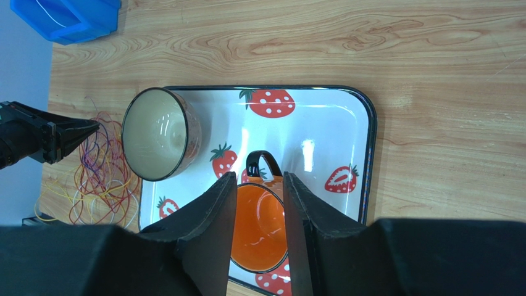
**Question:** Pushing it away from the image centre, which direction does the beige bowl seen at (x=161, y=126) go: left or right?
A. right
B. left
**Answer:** B. left

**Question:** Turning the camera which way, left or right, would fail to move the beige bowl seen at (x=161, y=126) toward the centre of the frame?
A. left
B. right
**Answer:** B. right

